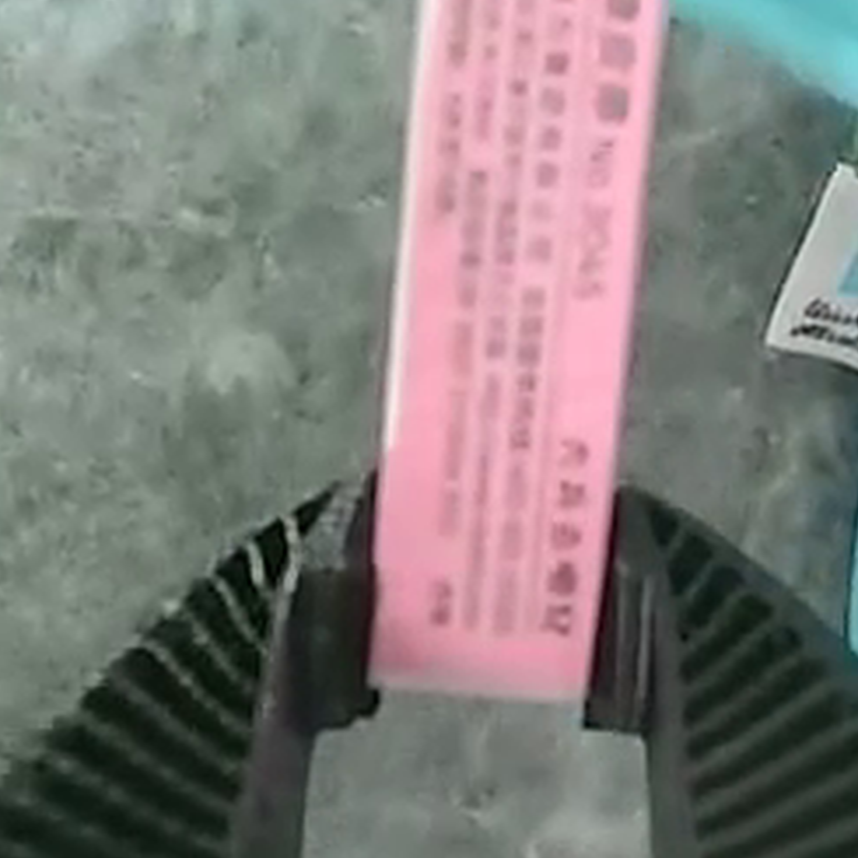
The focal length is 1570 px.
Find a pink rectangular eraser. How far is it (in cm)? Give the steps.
Pixel: (544, 1)
Endpoints: (402, 242), (640, 263)
Size in pixels = sqrt((640 - 402)^2 + (263 - 242)^2) = 239 px
Actual size: about 1.8 cm
Depth = focal length * actual size / size in pixels = 1570 * 1.8 / 239 = 11.8 cm
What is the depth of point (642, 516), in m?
0.13
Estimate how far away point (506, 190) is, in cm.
11.9
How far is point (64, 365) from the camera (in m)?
0.22
